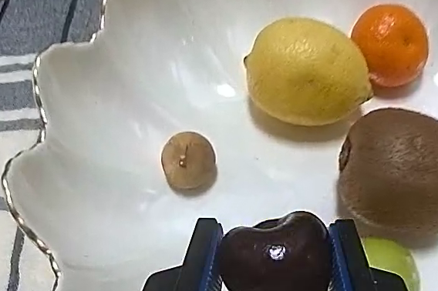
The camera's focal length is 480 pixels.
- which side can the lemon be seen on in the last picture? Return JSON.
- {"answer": "right"}
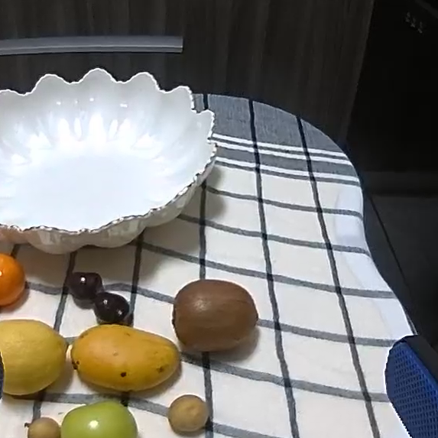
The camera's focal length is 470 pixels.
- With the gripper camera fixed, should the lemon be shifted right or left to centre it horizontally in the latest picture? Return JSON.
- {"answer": "right"}
